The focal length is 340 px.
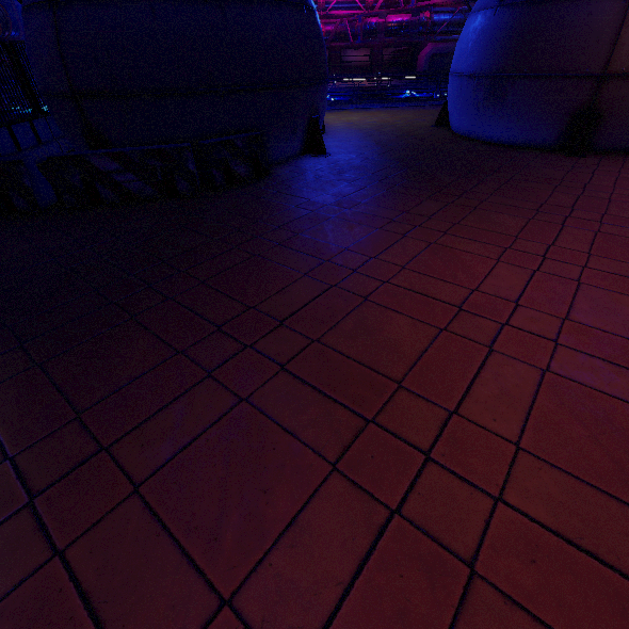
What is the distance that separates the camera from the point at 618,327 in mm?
3259

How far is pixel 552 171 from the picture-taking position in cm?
764

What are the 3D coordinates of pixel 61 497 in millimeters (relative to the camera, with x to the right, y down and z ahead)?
(-1563, 1128, 2128)

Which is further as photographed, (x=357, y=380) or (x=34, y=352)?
(x=34, y=352)

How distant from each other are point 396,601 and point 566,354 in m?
2.47

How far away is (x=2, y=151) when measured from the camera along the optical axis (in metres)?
8.50

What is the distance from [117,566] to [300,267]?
3.32 metres

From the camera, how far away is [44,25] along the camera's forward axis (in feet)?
22.1

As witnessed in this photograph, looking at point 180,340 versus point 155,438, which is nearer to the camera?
point 155,438

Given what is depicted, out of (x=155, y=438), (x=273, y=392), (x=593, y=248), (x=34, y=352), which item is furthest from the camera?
(x=593, y=248)

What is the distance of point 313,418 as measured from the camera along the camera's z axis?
254 centimetres

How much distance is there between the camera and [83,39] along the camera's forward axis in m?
6.49

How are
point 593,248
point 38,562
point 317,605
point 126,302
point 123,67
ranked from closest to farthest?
point 317,605 < point 38,562 < point 126,302 < point 593,248 < point 123,67

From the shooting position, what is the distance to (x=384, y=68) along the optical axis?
4113 centimetres

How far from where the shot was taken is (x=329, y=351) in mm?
3111

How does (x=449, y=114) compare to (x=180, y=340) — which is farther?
(x=449, y=114)

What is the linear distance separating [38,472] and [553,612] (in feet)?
9.94

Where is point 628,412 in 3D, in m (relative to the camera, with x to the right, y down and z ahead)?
(2.30, 0.71, 2.50)

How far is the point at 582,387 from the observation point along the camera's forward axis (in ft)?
8.85

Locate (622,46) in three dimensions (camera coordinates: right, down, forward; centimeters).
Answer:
(690, -602, 754)

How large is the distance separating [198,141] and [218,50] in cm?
176

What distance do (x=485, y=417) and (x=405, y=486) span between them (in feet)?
2.78

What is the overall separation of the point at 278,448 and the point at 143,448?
3.08 ft
